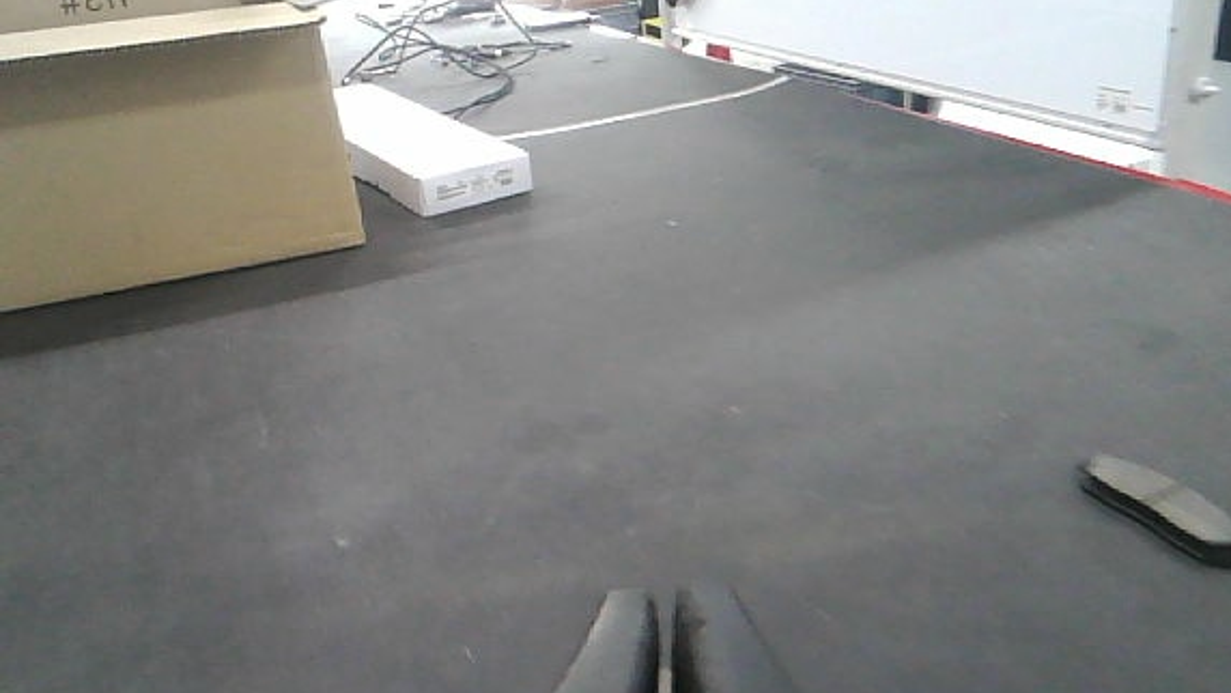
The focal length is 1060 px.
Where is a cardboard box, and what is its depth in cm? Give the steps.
Position in the image: (175, 147)
Opposite edges: (140, 21), (182, 275)
Size in pixels = sqrt((182 - 140)**2 + (275 - 21)**2) = 257 px
Actual size ~ 24.5 cm
Distance = focal length * actual size / size in pixels = 1060 * 24.5 / 257 = 101.1 cm
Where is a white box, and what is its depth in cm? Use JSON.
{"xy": [437, 164], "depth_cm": 121.2}
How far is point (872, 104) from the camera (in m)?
1.51
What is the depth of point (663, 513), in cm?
64.2
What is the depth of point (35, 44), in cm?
90.4
